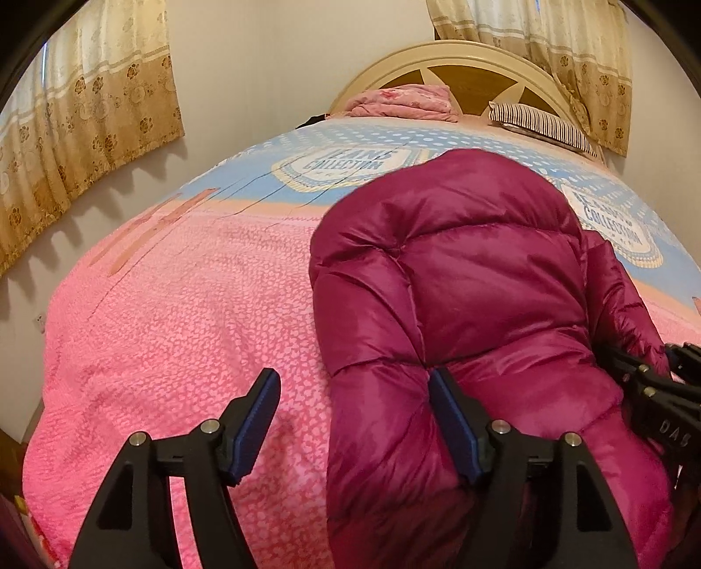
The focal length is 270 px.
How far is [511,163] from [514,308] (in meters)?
0.10

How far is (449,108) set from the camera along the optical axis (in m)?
1.00

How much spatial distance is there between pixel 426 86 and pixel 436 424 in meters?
1.75

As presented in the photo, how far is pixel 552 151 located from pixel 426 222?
116.2 centimetres

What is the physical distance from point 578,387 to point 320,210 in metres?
0.34

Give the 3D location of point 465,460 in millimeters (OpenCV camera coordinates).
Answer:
(33, 47, 65)

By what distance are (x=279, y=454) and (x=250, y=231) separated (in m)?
0.27

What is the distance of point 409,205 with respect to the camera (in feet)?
0.42

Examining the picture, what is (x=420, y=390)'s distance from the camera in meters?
0.10

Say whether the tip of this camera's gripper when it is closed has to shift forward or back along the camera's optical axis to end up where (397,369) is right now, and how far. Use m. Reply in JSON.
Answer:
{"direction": "back", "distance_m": 0.027}

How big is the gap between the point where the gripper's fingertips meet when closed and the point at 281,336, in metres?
0.08

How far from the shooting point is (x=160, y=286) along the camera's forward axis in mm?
251

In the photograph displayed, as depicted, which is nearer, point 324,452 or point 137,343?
point 324,452

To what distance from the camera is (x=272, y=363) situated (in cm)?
17.9

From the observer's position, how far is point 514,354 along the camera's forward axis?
104 millimetres

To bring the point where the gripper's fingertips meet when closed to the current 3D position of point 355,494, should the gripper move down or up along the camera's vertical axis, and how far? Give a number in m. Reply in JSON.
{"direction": "down", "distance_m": 0.031}

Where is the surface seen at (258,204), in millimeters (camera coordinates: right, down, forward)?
(-144, -148, 373)

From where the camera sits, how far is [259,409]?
8.6 centimetres

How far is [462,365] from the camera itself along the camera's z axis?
112 millimetres

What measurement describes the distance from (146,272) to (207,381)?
21.8 centimetres

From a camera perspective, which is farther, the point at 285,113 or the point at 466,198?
the point at 285,113

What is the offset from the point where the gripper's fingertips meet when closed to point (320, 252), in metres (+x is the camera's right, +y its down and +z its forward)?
(-0.018, -0.063, 0.019)

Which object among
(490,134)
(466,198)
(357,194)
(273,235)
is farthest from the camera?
(490,134)

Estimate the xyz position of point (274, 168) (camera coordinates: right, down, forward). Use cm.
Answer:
(-17.1, -28.8, 51.6)

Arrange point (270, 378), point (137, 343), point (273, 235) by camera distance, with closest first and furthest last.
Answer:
1. point (270, 378)
2. point (137, 343)
3. point (273, 235)

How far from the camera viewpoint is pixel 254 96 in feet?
4.75

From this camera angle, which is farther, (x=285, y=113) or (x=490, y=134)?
(x=285, y=113)
